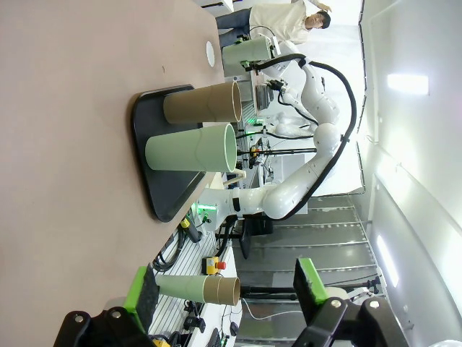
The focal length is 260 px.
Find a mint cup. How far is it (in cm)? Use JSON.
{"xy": [207, 148], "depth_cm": 41.6}
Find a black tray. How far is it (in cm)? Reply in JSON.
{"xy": [169, 188], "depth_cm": 59.7}
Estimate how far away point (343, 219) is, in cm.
438.6
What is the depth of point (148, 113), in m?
0.48
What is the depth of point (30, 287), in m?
0.21
